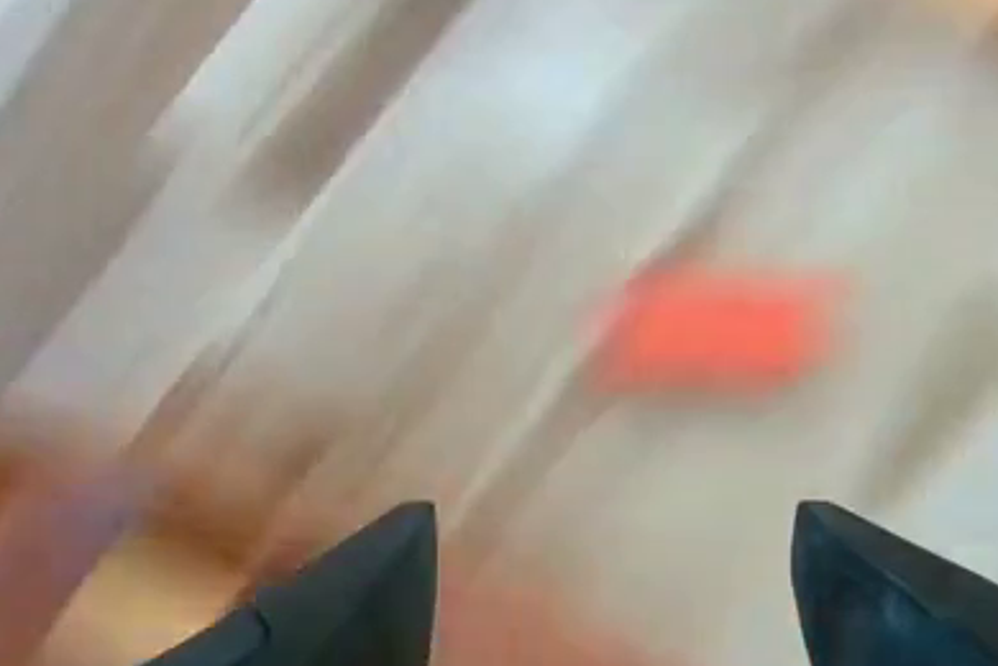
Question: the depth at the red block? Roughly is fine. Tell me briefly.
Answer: 25 cm from the camera.

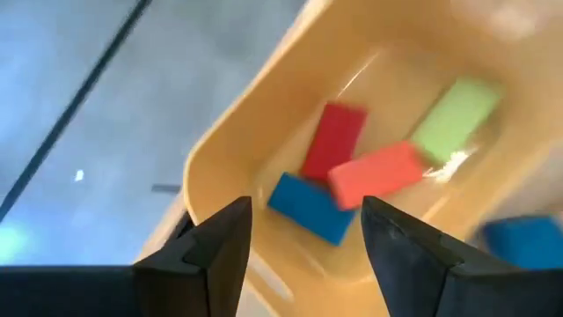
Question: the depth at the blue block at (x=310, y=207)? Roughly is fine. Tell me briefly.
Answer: 20 cm from the camera.

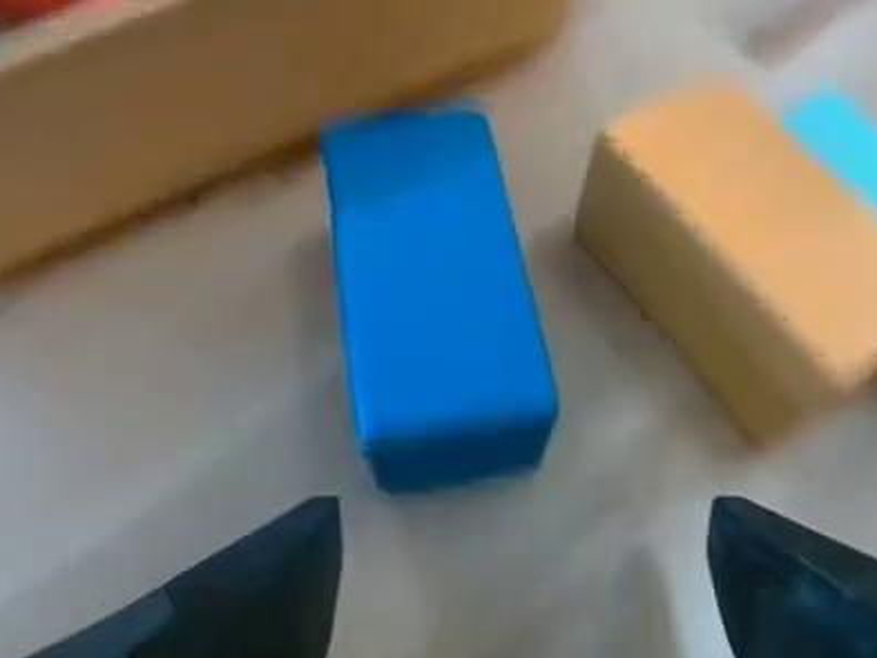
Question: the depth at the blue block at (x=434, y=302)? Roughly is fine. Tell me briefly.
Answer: 11 cm from the camera.

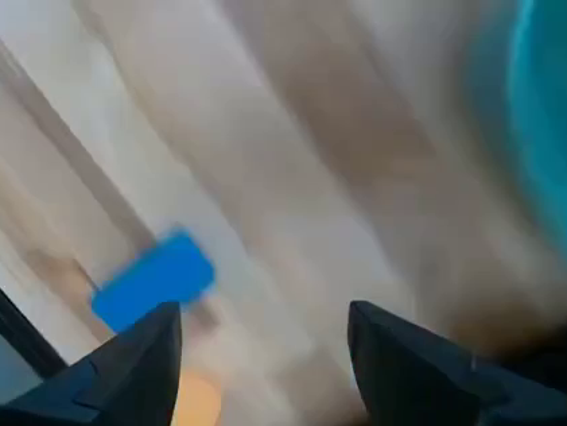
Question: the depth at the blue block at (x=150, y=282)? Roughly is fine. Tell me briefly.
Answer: 21 cm from the camera.

